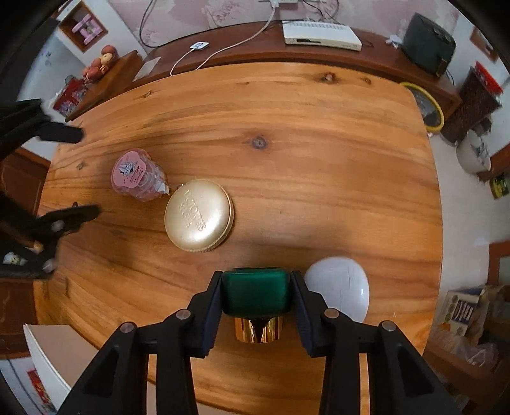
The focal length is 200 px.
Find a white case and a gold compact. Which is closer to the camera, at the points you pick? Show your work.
White case: pixel (339, 289), depth ≈ 10.4 cm
Gold compact: pixel (198, 220), depth ≈ 12.9 cm
Depths: 10.4 < 12.9
Answer: white case
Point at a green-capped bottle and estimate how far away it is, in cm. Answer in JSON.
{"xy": [255, 295], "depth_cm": 9.2}
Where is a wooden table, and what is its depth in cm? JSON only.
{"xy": [319, 178], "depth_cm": 13.9}
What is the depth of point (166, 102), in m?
0.180
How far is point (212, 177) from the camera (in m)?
0.152
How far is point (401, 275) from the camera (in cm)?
11.8
